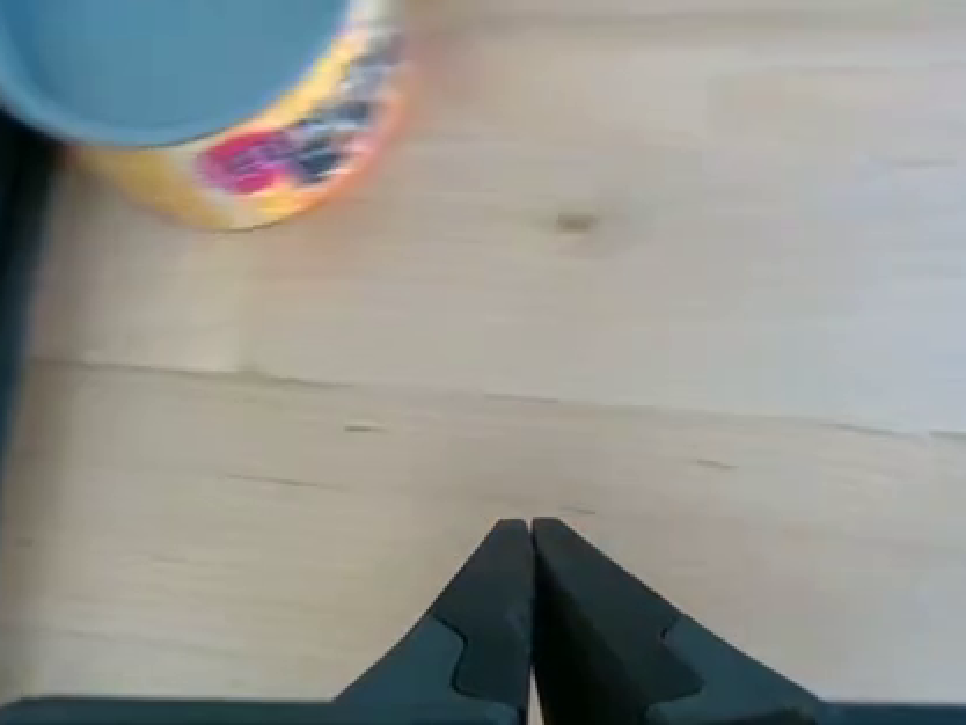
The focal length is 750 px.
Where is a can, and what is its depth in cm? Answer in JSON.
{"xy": [223, 100], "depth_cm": 10.5}
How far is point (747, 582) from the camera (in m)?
0.120
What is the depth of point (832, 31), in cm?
13.1
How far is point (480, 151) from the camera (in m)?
0.133
